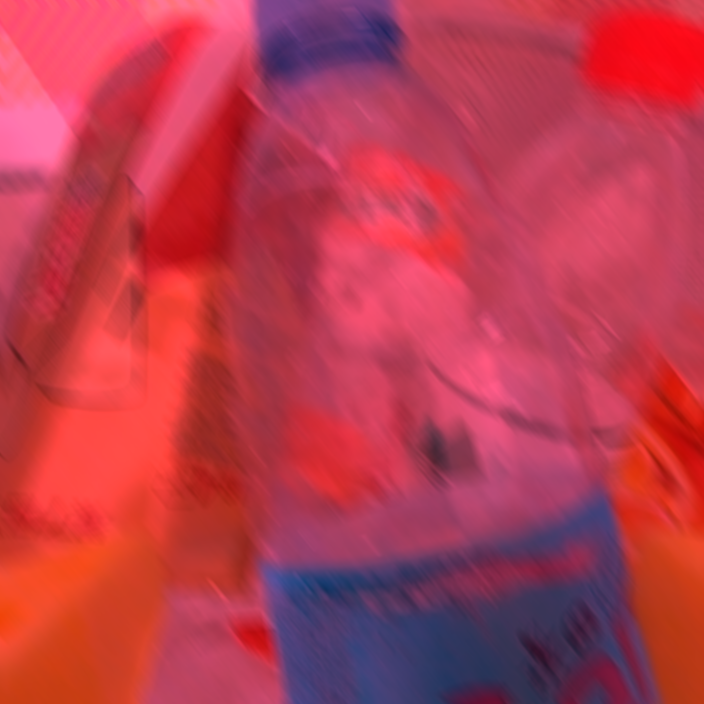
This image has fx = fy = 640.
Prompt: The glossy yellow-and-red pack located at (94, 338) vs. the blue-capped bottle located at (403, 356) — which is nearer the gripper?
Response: The blue-capped bottle.

